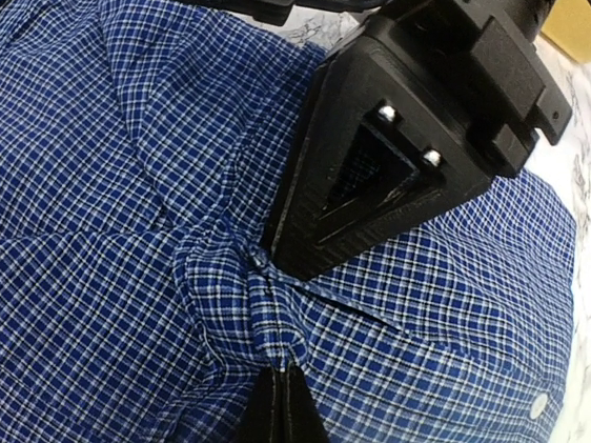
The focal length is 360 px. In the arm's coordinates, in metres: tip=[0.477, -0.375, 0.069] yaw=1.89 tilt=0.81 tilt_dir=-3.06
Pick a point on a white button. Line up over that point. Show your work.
White button: pixel (539, 403)
Where the gripper would land: (257, 366)
Gap right in the image ≈ 0.121 m
Gap up in the image ≈ -0.032 m
Image right, in the arm's axes = (cos(yaw), sin(yaw)) = (cos(1.89), sin(1.89)) = (-0.314, 0.949)
Image up, in the arm's axes = (-sin(yaw), cos(yaw)) = (-0.949, -0.314)
Move = gap right × image right + gap up × image up = 0.121 × (-0.314, 0.949) + (-0.032) × (-0.949, -0.314) = (-0.008, 0.125) m
New position = tip + move = (0.477, -0.375) + (-0.008, 0.125) = (0.469, -0.250) m
Length of the move = √((-0.008)² + 0.125²) = 0.125 m
Lined up to begin with (within 0.02 m)? 0.125 ≥ 0.02, so no
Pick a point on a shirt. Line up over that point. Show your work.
Shirt: pixel (117, 119)
Where the gripper would land: (257, 366)
Gap right in the image ≈ -0.071 m
Gap up in the image ≈ 0.112 m
Image right, in the arm's axes = (cos(yaw), sin(yaw)) = (cos(1.89), sin(1.89)) = (-0.314, 0.949)
Image up, in the arm's axes = (-sin(yaw), cos(yaw)) = (-0.949, -0.314)
Move = gap right × image right + gap up × image up = -0.071 × (-0.314, 0.949) + 0.112 × (-0.949, -0.314) = (-0.084, -0.103) m
New position = tip + move = (0.477, -0.375) + (-0.084, -0.103) = (0.393, -0.478) m
Length of the move = √((-0.084)² + (-0.103)²) = 0.133 m
Lined up to begin with (within 0.02 m)? 0.133 ≥ 0.02, so no
